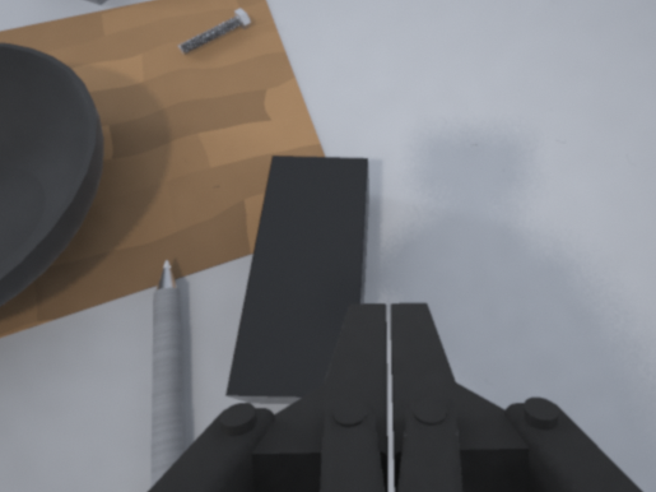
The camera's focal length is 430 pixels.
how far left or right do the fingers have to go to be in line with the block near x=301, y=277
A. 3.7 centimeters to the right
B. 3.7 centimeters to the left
B
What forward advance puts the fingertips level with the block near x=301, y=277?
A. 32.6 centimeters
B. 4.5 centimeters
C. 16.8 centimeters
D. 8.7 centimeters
D
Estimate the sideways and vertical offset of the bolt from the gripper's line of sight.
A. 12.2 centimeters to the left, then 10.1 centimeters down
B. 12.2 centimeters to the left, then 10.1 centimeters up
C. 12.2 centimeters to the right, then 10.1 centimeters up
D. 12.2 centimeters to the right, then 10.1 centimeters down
B
